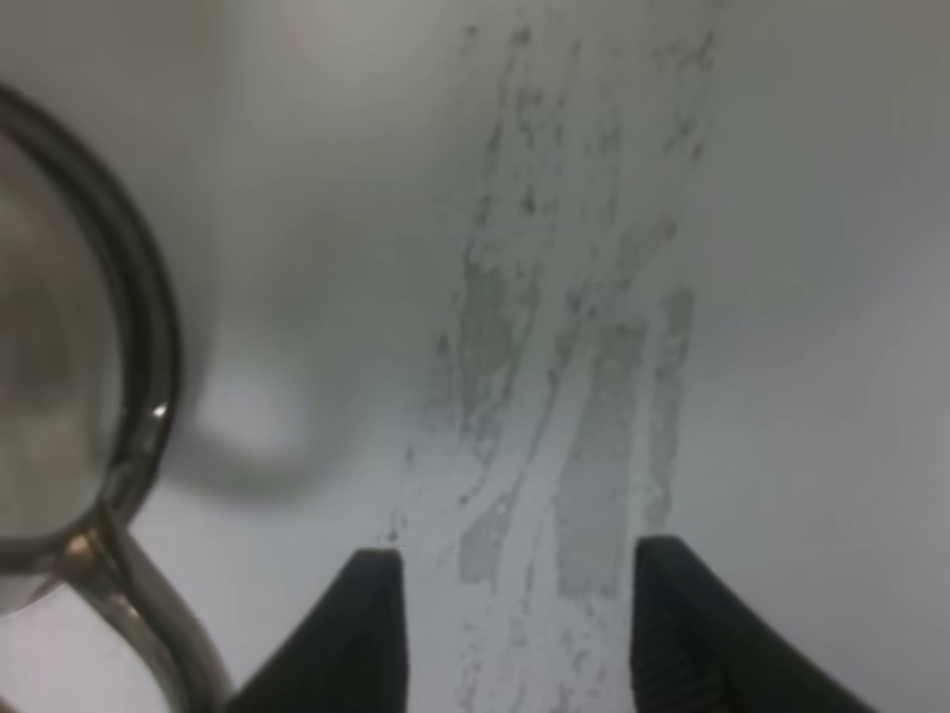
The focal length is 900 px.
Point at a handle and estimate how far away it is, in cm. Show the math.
Position in the image: (156, 608)
Edge pixels: (125, 636), (175, 595)
Span in the image = sqrt((175 - 125)^2 + (636 - 595)^2) = 65 px
True span: about 1.1 cm
Depth = focal length * true span / span in the image = 900 * 1.1 / 65 = 15.2 cm
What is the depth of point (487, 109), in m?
0.159
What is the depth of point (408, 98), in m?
0.157
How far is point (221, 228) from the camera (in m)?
0.154
